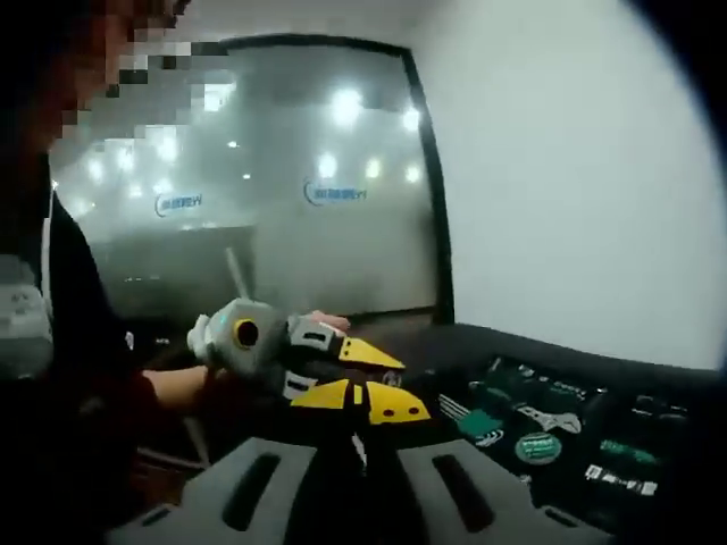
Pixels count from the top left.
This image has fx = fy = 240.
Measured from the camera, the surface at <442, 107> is 85.4 cm away.
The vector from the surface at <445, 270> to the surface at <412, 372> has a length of 60.6 cm.
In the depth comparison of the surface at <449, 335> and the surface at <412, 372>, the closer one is the surface at <412, 372>.
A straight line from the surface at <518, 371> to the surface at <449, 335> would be 39.6 cm long.
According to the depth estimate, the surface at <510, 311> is 64.1 cm from the camera.
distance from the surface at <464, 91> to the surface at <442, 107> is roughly 16.8 cm
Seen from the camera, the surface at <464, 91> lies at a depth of 69.4 cm.
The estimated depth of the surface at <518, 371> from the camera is 31.8 cm.
